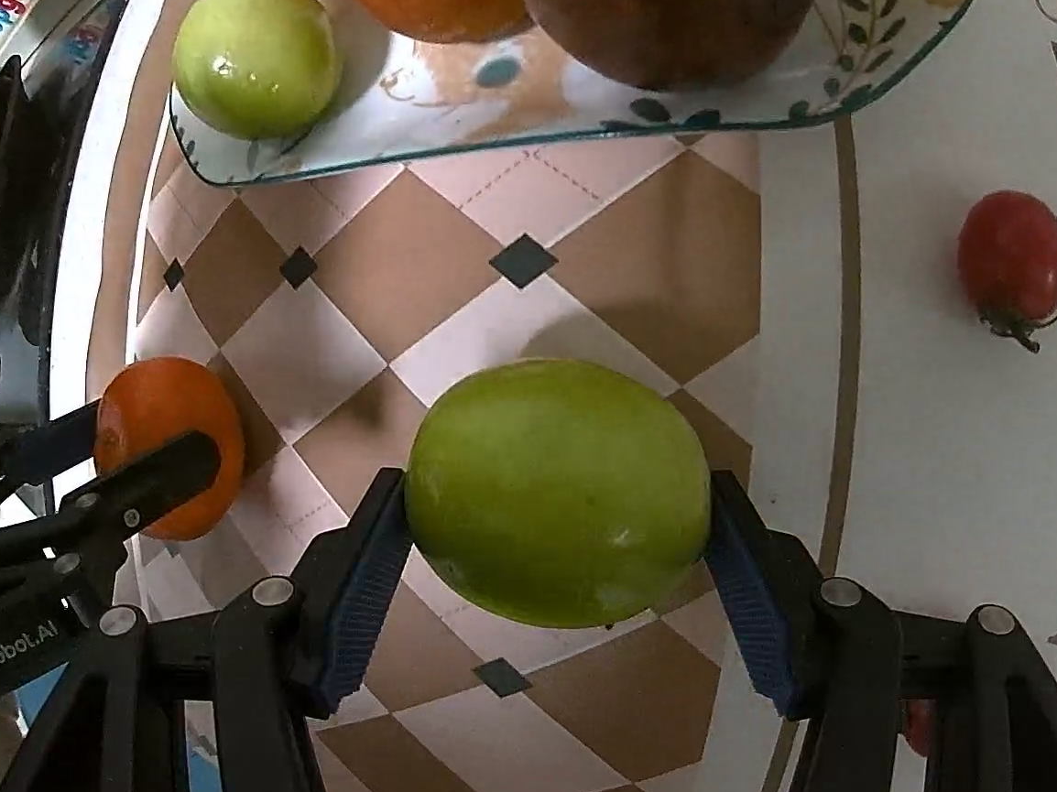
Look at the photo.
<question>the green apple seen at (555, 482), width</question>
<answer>5.6 centimeters</answer>
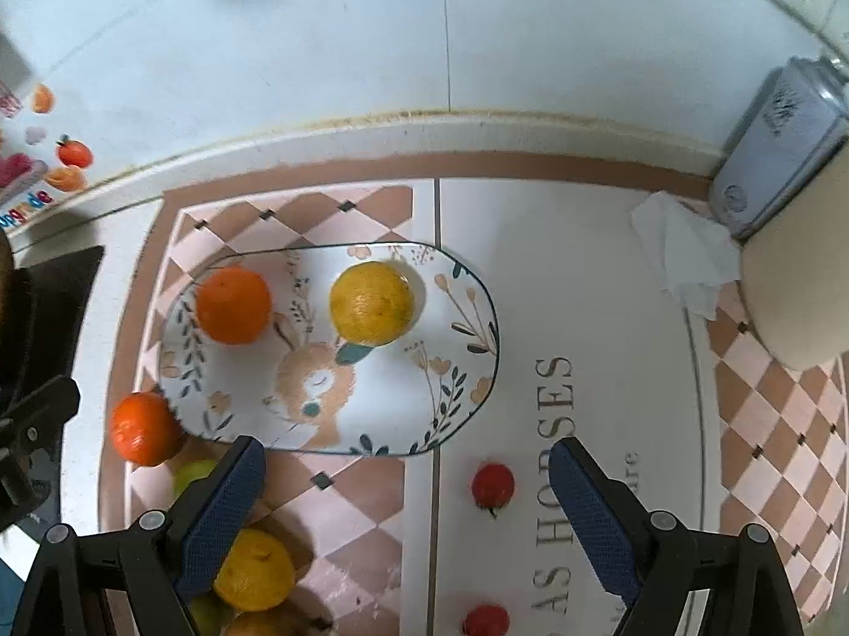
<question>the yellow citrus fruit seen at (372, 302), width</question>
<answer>5.5 centimeters</answer>
